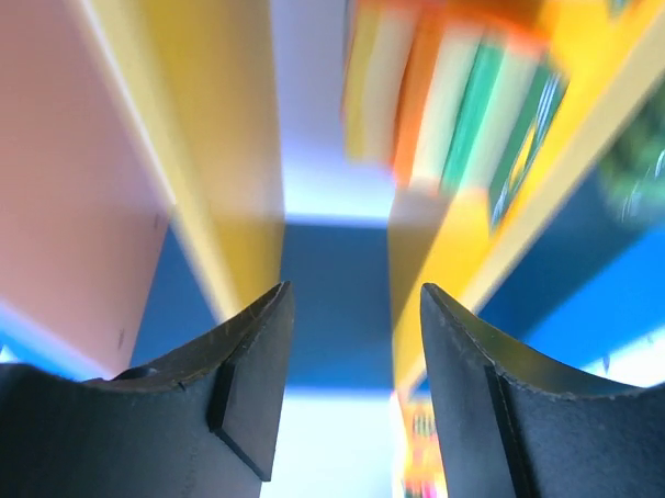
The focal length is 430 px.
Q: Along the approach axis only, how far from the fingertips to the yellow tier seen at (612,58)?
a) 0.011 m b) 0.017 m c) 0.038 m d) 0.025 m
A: c)
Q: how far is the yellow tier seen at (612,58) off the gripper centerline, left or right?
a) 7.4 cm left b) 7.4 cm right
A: b)
